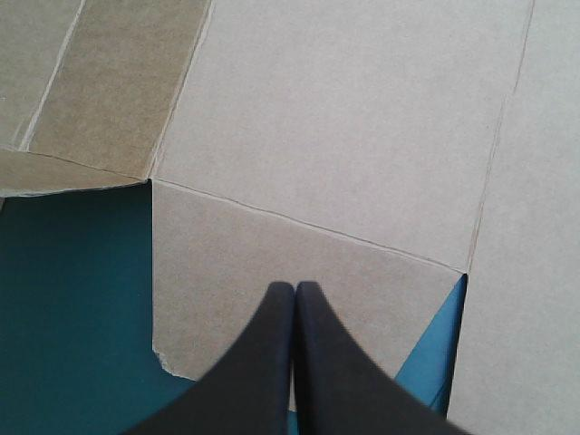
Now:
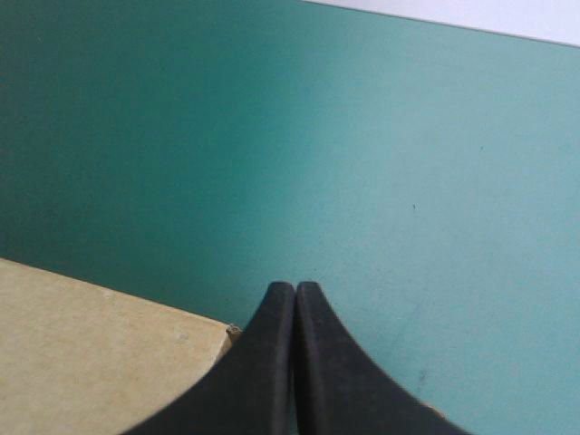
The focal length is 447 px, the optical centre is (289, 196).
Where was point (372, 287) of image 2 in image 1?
out of view
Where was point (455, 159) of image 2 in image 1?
out of view
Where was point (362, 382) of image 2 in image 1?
on the gripper
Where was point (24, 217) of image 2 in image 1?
out of view
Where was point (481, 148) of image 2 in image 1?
out of view
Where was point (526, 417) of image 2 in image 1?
out of view
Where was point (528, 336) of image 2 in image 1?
out of view
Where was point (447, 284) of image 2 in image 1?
out of view
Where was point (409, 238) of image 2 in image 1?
out of view
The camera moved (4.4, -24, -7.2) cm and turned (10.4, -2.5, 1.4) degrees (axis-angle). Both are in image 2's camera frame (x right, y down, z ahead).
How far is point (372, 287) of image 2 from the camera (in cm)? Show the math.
In image 1: out of view, so can't triangulate
Depth by eye ≈ 39.9 cm
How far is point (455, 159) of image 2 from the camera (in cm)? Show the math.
In image 1: out of view, so can't triangulate
Depth by eye ≈ 43.4 cm
